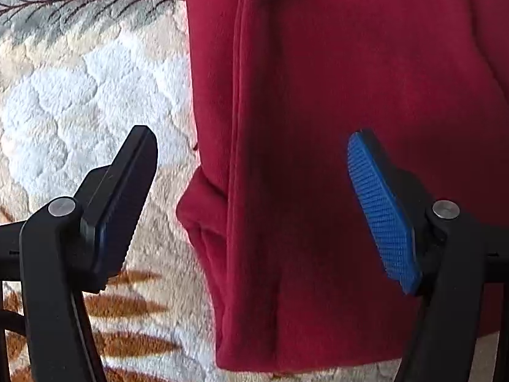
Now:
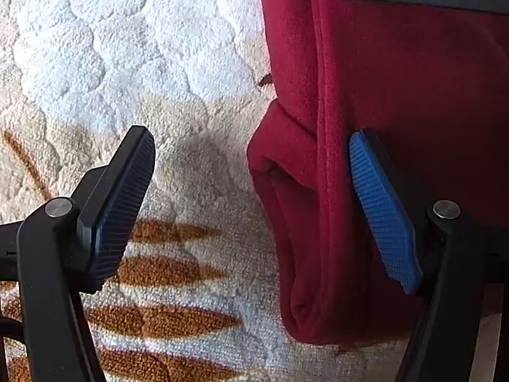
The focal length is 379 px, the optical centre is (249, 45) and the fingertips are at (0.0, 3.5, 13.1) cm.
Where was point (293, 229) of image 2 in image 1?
[217, 273]
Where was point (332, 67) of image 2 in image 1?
[244, 126]
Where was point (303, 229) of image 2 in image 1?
[221, 274]
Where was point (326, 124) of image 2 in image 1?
[234, 181]
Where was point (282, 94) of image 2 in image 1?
[202, 159]
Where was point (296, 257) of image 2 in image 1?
[222, 295]
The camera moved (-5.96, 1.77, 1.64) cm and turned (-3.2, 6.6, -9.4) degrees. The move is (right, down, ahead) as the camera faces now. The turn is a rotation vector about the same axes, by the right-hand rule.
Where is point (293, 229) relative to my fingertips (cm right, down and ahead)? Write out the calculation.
Same point in image 1: (217, 273)
Lens distortion: too large to triangulate
Depth: about 12.1 cm
Right of the camera: about 1.5 cm
Down from the camera: about 6.4 cm
From the fingertips = (right, down, depth) - fingertips = (1.5, 6.4, 12.1) - (0.0, 3.5, 13.1) = (1.5, 2.9, -1.0) cm
Between the fingers? no
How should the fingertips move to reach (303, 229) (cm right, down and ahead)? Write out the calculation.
Same point in image 1: (221, 274)
Lens distortion: too large to triangulate
Depth: about 12.0 cm
Right of the camera: about 1.9 cm
Down from the camera: about 6.4 cm
From the fingertips = (right, down, depth) - fingertips = (1.9, 6.4, 12.0) - (0.0, 3.5, 13.1) = (1.9, 2.9, -1.1) cm
Between the fingers? no
